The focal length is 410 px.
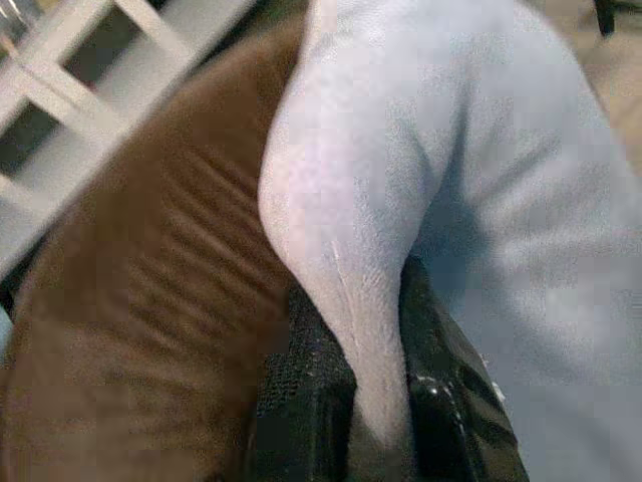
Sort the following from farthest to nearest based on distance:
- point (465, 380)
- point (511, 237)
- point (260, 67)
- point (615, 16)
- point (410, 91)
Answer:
point (615, 16)
point (260, 67)
point (511, 237)
point (410, 91)
point (465, 380)

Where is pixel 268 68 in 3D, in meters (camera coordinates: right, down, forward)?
(-0.073, -0.222, 0.525)

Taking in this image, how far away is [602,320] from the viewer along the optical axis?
0.11 m

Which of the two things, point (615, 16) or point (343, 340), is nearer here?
point (343, 340)

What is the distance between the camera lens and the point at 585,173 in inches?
4.26

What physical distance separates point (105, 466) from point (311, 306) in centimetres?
55.0

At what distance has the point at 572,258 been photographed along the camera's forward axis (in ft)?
0.36

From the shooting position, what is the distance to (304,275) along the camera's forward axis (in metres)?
0.07

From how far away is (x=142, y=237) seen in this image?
1.817ft

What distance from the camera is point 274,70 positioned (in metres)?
0.52

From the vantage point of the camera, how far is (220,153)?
0.55m

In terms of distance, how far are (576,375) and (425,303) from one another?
66 mm

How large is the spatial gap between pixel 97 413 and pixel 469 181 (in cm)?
56.1

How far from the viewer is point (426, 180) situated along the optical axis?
0.09m

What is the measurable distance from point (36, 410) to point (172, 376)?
15.6cm

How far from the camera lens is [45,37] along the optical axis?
1.02 metres

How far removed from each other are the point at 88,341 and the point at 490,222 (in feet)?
1.85

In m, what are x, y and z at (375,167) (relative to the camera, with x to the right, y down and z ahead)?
(0.009, -0.013, 0.075)

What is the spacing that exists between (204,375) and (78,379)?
158 mm

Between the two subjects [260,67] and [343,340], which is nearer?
[343,340]

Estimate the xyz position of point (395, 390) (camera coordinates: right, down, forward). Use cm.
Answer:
(1.1, 2.3, 6.2)

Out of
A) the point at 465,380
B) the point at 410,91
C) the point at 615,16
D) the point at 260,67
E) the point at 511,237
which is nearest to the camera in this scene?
the point at 465,380

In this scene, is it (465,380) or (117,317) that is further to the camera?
(117,317)
